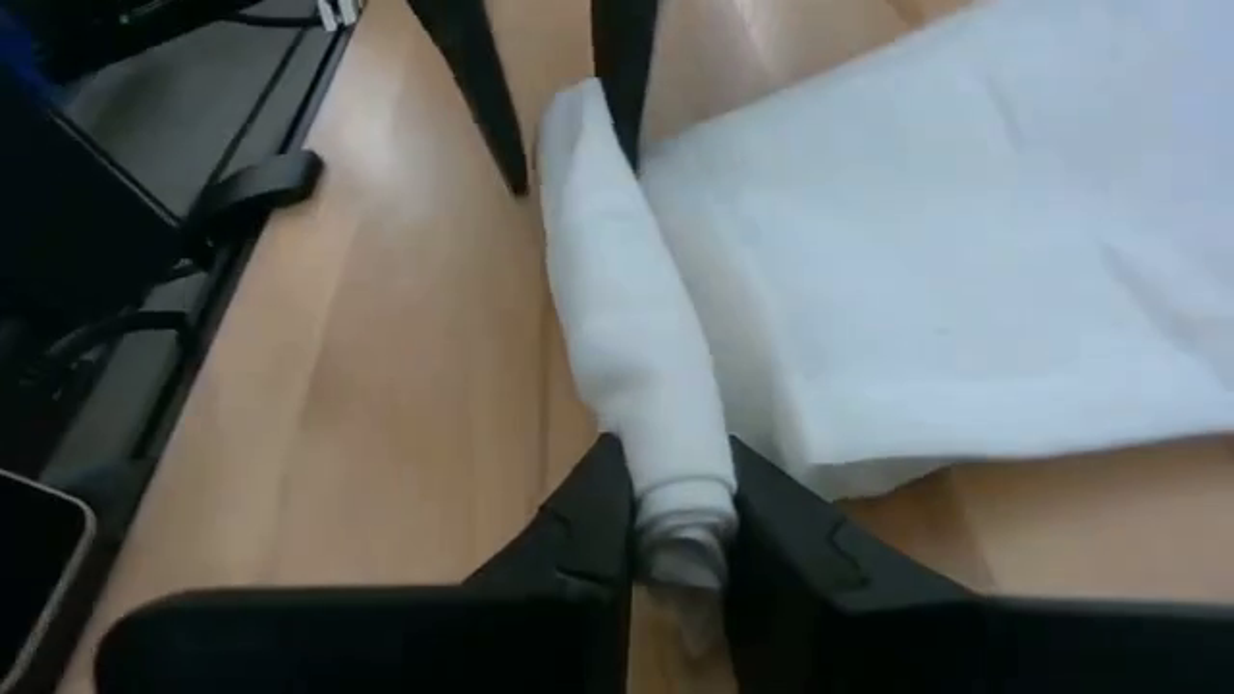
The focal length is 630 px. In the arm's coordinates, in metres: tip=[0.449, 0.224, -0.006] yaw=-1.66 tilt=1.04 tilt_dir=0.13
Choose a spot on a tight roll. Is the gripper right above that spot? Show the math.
Tight roll: at (627, 367)
Spot straight below the gripper: (679, 455)
Offset right in the image ≈ -0.003 m
Offset up in the image ≈ 0.007 m
Image right, in the arm's axes = (cos(yaw), sin(yaw)) = (cos(-1.66), sin(-1.66)) = (-0.089, -0.996)
Image up, in the arm's axes = (-sin(yaw), cos(yaw)) = (0.996, -0.089)
Move = offset right · image right + offset up · image up = -0.003 · (-0.089, -0.996) + 0.007 · (0.996, -0.089) = (0.007, 0.002) m
New position = tip + move = (0.449, 0.224) + (0.007, 0.002) = (0.456, 0.226) m
Length of the move = √(0.007² + 0.002²) = 0.007 m
Lined up (within 0.02 m)? 0.007 < 0.02, so yes
